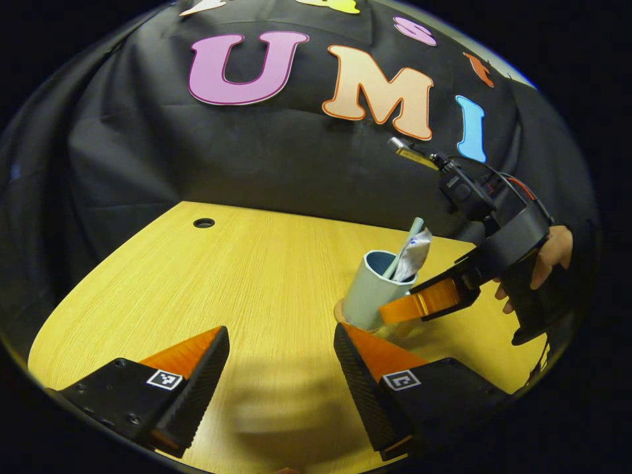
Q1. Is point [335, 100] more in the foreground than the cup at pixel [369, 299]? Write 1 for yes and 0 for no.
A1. 0

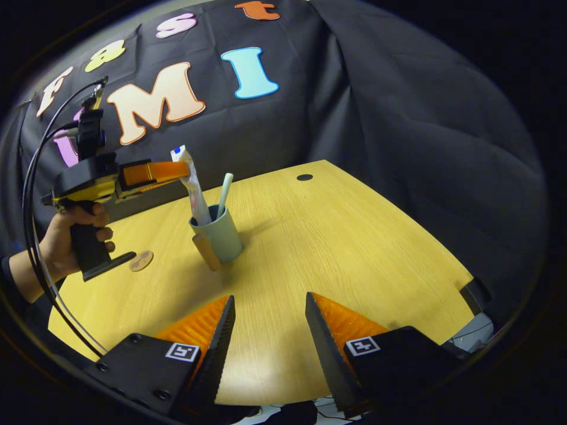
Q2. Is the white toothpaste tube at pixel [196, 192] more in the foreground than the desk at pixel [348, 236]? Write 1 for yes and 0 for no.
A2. 1

